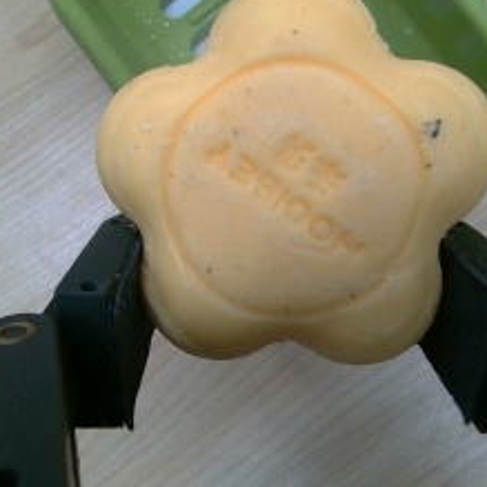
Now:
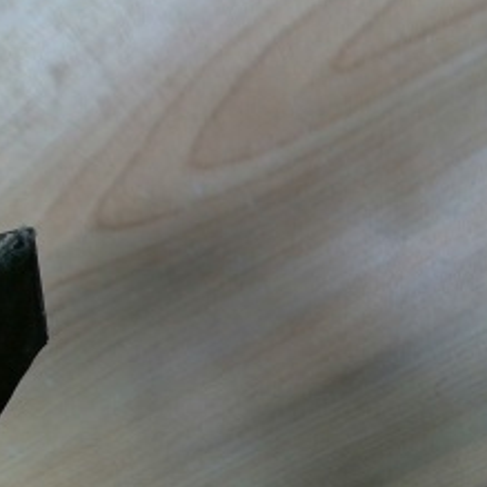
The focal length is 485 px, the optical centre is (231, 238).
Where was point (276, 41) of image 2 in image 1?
[454, 475]
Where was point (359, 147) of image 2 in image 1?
out of view
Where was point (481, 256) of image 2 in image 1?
out of view
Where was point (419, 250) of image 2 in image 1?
out of view
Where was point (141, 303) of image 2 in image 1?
out of view
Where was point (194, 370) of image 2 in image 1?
out of view
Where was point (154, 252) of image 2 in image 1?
out of view
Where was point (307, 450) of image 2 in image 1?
out of view
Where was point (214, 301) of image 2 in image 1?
out of view
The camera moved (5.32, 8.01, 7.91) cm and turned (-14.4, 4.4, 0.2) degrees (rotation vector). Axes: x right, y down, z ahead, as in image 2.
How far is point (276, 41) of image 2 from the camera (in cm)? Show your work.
Match in image 1: (454, 475)
Lens distortion: small
Without the rotation = (454, 475) rotated by (14.4, -4.4, -0.2) degrees = (395, 333)
Shift in y = 333 − 41 = 292 px
Pixels from centre = 333 − 238 = 95 px
Depth = (focal length × move down − pixels from centre × move ahead) ÷ shift = (485 × 8.01 − 95 × 7.91) ÷ 292 = (3884.85 − 751.45) ÷ 292 = 3133.4 ÷ 292 = 10.7 cm
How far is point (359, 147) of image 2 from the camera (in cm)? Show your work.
Match in image 1: out of view, so can't triangulate
Estimated depth ≈ 11.2 cm
